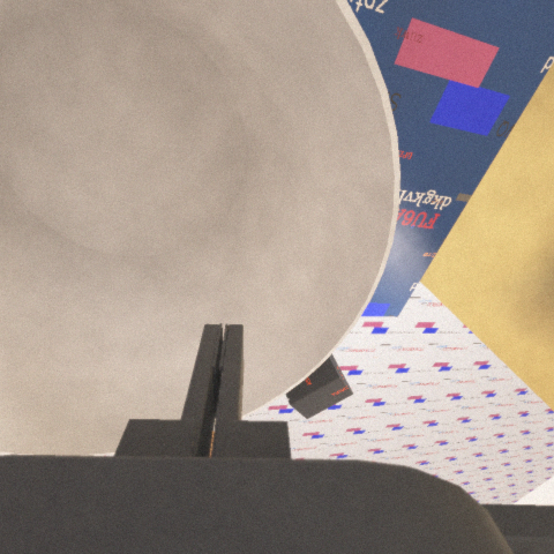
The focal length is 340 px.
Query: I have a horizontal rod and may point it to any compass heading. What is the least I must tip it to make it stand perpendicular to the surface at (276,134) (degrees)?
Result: 12
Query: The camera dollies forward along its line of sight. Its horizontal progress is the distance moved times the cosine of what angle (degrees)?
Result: 50
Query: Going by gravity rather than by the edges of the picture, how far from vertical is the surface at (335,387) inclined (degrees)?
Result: 89
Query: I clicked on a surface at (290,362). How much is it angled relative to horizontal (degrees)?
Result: 88
